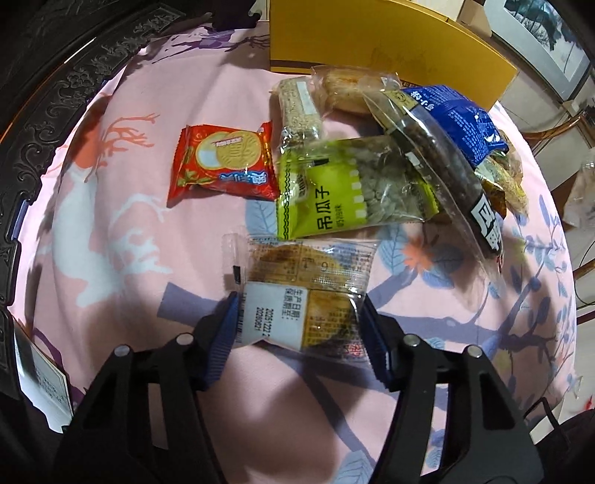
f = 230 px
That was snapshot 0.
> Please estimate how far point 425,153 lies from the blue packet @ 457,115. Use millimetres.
About 72 mm.
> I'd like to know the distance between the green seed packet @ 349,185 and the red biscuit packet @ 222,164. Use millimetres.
About 84 mm apart.
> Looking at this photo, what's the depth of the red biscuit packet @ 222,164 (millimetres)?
It's roughly 141 mm from the lens.
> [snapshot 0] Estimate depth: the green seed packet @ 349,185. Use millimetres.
I'd estimate 140 mm.
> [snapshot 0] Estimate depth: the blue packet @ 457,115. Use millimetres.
Approximately 128 mm.
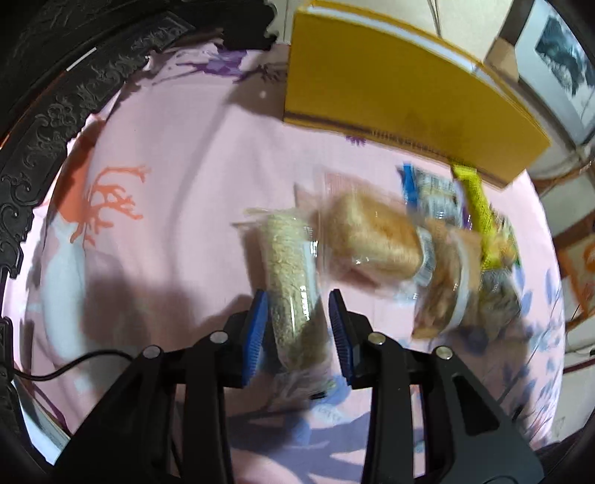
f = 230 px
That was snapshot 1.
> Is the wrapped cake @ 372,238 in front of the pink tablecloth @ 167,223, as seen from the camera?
yes
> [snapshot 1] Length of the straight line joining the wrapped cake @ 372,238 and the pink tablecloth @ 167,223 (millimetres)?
Straight line: 147 mm.
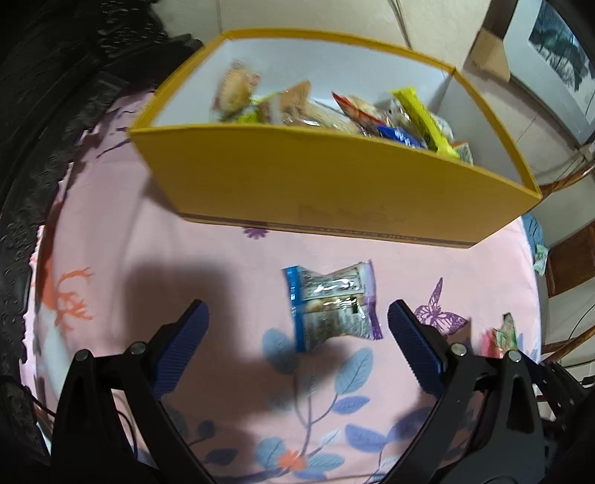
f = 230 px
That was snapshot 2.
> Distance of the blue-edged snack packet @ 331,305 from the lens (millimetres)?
173 mm from the camera.
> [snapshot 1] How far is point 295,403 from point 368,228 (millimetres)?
The distance is about 118 mm.
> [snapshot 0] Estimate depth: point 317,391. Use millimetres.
The camera is 112 mm from point 317,391.
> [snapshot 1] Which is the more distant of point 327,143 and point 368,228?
The farther one is point 327,143.
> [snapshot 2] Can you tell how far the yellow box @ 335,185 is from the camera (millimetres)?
It's about 143 mm away.
